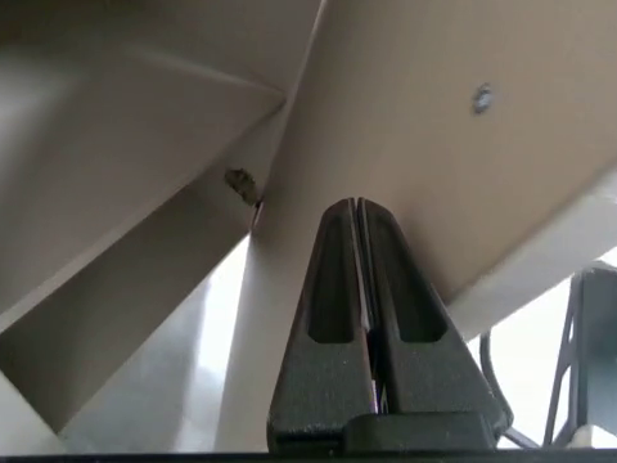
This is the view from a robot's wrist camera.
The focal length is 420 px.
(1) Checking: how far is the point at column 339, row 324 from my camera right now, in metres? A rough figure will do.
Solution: 0.08 metres
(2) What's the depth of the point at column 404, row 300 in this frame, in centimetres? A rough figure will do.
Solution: 8 centimetres
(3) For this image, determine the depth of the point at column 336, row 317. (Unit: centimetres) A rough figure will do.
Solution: 8 centimetres
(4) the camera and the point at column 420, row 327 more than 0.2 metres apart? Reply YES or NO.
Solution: NO
